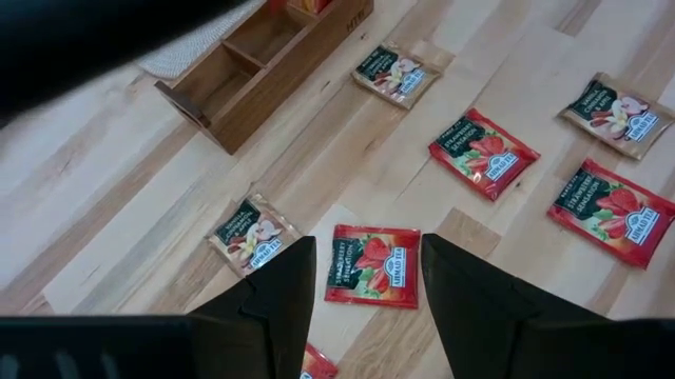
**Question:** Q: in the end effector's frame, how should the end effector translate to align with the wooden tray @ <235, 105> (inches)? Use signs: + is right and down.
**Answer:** [-4.3, -0.9]

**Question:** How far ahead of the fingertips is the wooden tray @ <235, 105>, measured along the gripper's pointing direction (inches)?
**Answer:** 9.1

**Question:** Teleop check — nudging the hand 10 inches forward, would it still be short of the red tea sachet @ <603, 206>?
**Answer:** No.

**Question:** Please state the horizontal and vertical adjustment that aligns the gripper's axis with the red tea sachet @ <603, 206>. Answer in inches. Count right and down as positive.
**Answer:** [+8.1, +2.0]

